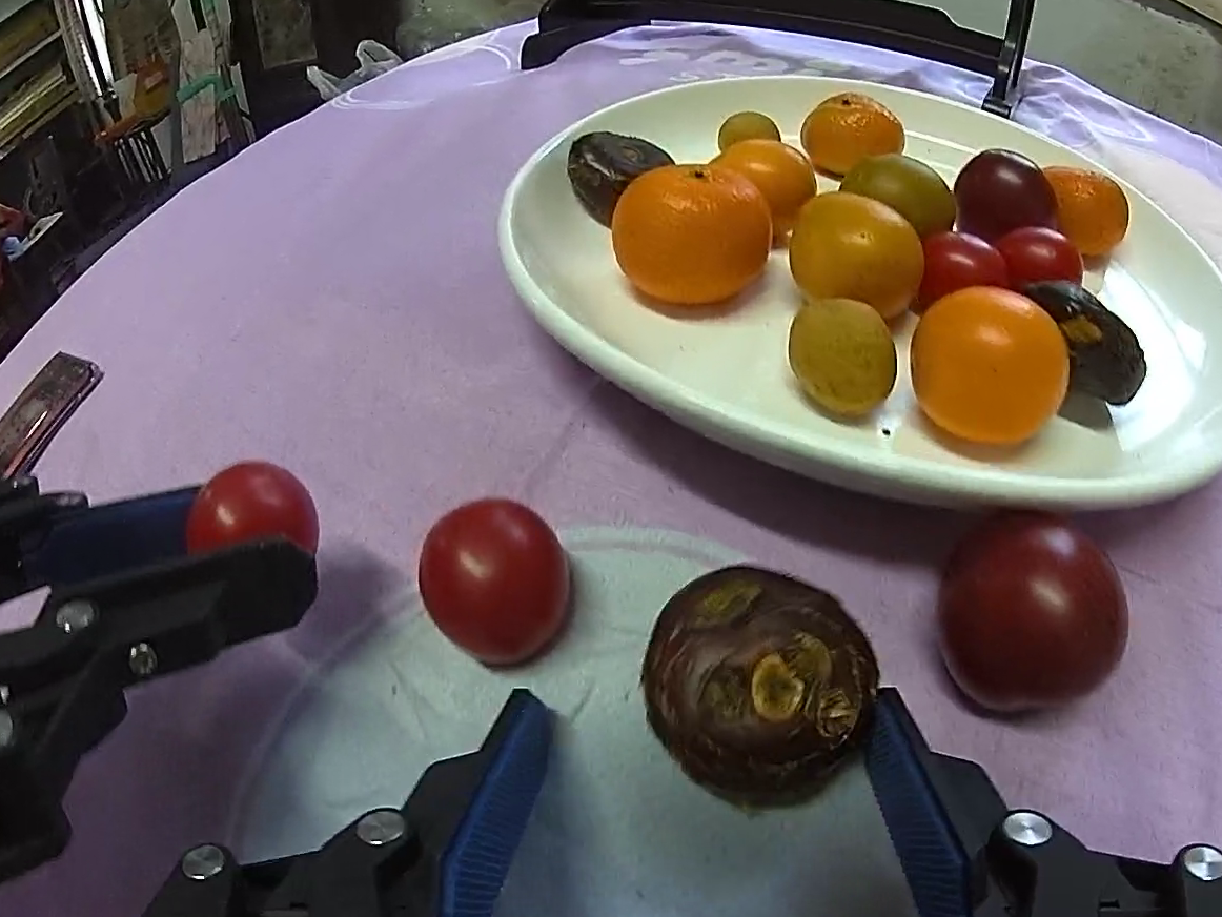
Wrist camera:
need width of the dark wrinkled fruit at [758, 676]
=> 4.2 cm
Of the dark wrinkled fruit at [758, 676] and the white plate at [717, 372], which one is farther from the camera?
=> the white plate
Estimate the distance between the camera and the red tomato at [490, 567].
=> 11.6 cm
